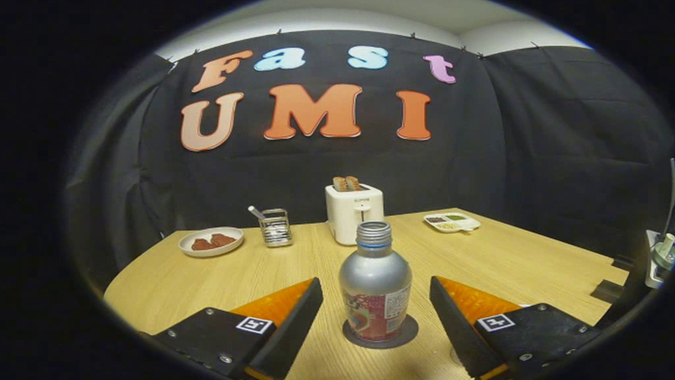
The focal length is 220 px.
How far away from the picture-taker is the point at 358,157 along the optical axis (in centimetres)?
69.1

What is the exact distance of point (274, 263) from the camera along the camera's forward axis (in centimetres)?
42.3

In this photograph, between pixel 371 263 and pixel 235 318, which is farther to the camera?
pixel 371 263

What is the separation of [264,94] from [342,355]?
763 mm

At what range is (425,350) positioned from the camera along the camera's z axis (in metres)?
0.159

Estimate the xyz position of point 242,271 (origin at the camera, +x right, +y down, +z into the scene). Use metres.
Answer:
(-0.201, 0.183, 0.384)

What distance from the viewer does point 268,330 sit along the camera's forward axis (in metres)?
0.076

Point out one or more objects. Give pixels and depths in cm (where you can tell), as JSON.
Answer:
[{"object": "dark round coaster", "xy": [402, 338]}, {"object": "silver bottle", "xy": [374, 282], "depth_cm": 16.0}, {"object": "wooden table", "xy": [521, 264]}, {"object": "wire holder", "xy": [275, 227]}, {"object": "divided white tray", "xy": [452, 222]}, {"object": "white toaster", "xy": [354, 212], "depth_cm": 47.9}]

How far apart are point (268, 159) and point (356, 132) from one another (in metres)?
0.299

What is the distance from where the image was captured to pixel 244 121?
2.058 feet

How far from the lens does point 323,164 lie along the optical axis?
683mm

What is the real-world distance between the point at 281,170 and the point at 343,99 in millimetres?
329

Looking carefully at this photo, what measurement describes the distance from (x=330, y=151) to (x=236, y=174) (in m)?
0.320

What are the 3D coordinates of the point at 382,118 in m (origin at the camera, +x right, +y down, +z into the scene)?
(0.143, -0.278, 0.676)

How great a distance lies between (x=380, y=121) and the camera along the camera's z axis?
2.222 feet

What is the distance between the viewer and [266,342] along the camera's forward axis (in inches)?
2.74

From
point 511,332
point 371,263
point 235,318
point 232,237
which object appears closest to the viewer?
point 511,332

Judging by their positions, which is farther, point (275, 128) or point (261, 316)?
point (275, 128)
